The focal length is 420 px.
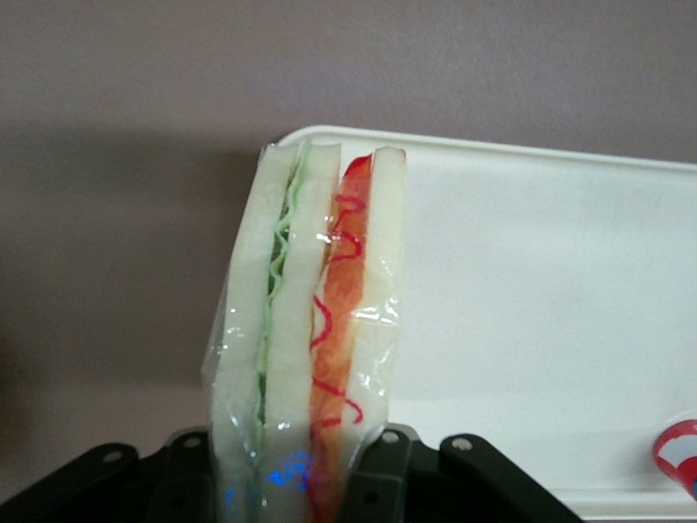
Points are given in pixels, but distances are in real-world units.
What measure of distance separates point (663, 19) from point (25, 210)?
1.136ft

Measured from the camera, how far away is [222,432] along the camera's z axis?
112 mm

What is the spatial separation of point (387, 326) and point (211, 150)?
15.0 centimetres

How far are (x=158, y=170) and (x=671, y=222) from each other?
0.296 metres

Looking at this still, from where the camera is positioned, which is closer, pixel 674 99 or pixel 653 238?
pixel 674 99

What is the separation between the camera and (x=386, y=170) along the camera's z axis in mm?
144

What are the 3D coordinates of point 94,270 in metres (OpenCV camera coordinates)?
(-0.146, 0.002, 0.237)

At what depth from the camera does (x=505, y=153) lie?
23.1cm

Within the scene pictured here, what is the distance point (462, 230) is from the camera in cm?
24.3

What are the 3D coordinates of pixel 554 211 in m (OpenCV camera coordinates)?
(0.118, -0.032, 0.244)

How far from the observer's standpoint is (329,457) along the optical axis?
11.2 centimetres

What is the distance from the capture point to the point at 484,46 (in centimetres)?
21.3

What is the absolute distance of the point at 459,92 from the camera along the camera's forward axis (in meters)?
0.220

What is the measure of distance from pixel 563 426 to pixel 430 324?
0.134 meters

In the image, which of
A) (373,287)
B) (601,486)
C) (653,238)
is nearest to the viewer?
(373,287)

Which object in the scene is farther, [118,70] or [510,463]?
[118,70]

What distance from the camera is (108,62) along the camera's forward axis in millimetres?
203

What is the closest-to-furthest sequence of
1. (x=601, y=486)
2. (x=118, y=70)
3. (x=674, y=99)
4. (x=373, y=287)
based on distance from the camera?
(x=373, y=287) < (x=118, y=70) < (x=674, y=99) < (x=601, y=486)

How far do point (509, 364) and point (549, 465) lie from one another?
99 millimetres

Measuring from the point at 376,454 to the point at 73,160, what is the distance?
0.212 m

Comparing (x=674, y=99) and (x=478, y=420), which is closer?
(x=674, y=99)

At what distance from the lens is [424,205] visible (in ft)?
0.776

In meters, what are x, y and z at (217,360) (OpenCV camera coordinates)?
(-0.038, 0.026, 0.120)
